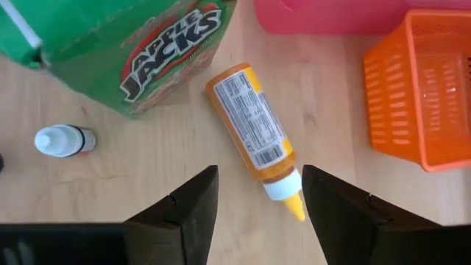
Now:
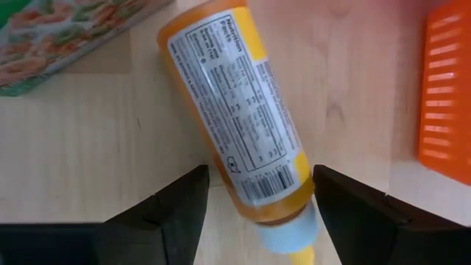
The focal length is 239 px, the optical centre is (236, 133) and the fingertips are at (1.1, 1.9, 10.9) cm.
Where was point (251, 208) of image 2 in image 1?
[260, 171]
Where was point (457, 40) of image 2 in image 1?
[377, 70]
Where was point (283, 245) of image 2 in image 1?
[280, 194]
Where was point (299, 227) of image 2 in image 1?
[288, 181]
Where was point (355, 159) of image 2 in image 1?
[328, 150]
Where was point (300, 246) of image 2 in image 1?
[291, 194]
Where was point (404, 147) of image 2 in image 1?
[361, 139]
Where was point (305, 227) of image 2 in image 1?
[292, 181]
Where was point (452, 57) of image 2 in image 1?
[377, 80]
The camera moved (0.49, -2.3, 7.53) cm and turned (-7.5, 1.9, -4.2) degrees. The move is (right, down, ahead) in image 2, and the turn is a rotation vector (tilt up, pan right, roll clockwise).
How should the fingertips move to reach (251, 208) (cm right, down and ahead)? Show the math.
Same point in image 1: (260, 171)
Lens distortion: small
Without the rotation = (260, 171) rotated by (7.5, -1.9, 4.2) degrees = (250, 141)
Disparity in y = 141 - 208 = -67 px
Pixels from centre = 141 - 133 = 8 px
Depth = (focal length * move down - pixels from centre * move ahead) / disparity = (239 * (-2.3) - 8 * 7.53) / (-67) = (-549.7 - 60.24) / (-67) = -609.94 / (-67) = 9.1 cm
Right of the camera = (x - centre x) * depth / focal length = (251 - 236) * 9.1 / 239 = 0.6 cm
Down from the camera = (y - centre y) * depth / focal length = (208 - 133) * 9.1 / 239 = 2.9 cm
From the fingertips = (right, down, depth) - fingertips = (0.6, 2.9, 9.1) - (1.1, 1.9, 10.9) = (-0.5, 1.0, -1.8) cm
Between the fingers? yes
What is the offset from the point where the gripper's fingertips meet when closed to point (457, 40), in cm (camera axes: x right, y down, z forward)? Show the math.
Same point in image 1: (377, 70)
Lens distortion: small
Without the rotation = (377, 70) rotated by (7.5, -1.9, 4.2) degrees = (377, 47)
Disparity in x = 377 - 457 = -80 px
Pixels from centre = 377 - 236 = 141 px
Depth = (focal length * move right - pixels from centre * move ahead) / disparity = (239 * 0.49 - 141 * 7.53) / (-80) = (117.11 - 1061.73) / (-80) = -944.62 / (-80) = 11.8 cm
Right of the camera = (x - centre x) * depth / focal length = (457 - 236) * 11.8 / 239 = 10.9 cm
Down from the camera = (y - centre y) * depth / focal length = (40 - 133) * 11.8 / 239 = -4.6 cm
From the fingertips = (right, down, depth) - fingertips = (10.9, -4.6, 11.8) - (1.1, 1.9, 10.9) = (9.8, -6.5, 0.9) cm
Between the fingers? no
